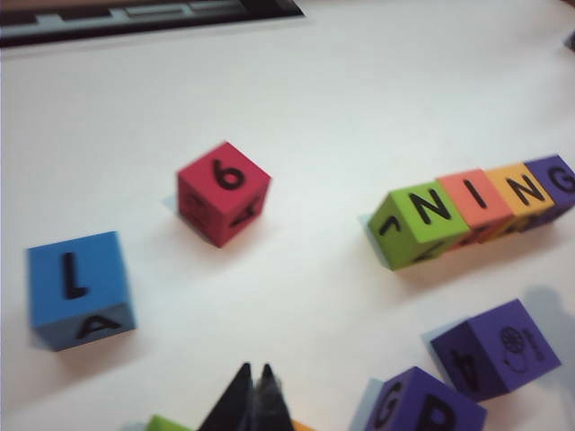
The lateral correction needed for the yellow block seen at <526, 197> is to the right.
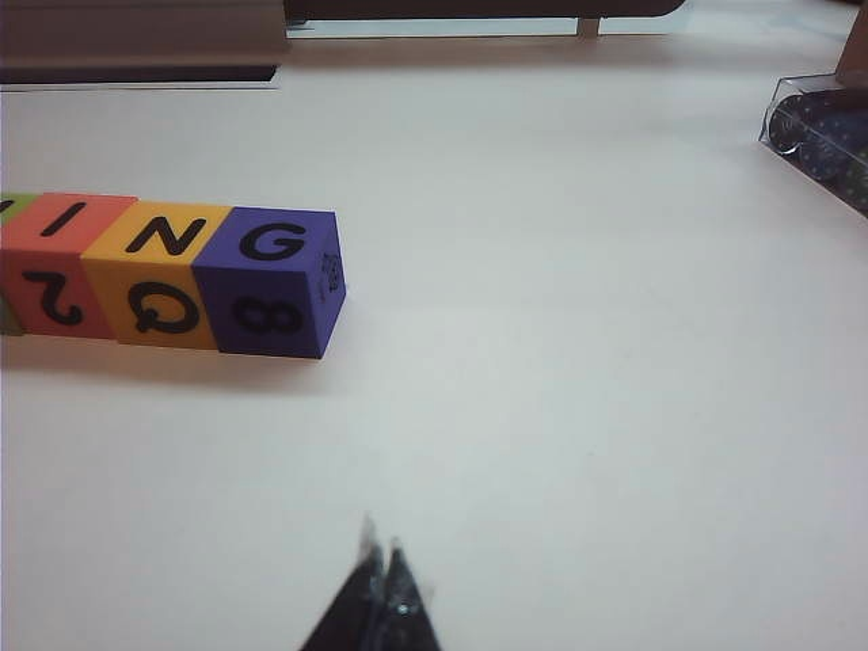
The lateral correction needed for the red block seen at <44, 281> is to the left.
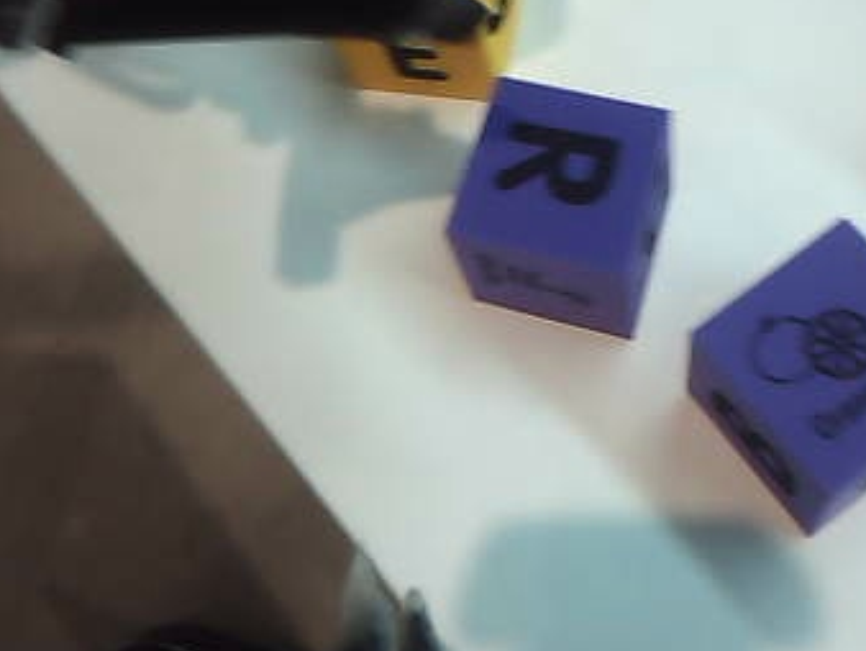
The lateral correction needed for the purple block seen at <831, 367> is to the right.
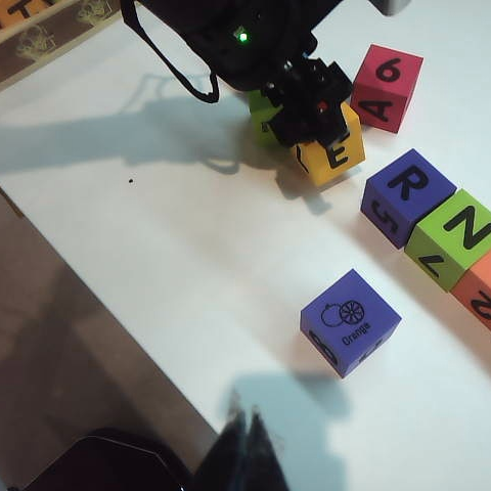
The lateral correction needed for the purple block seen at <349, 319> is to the right.
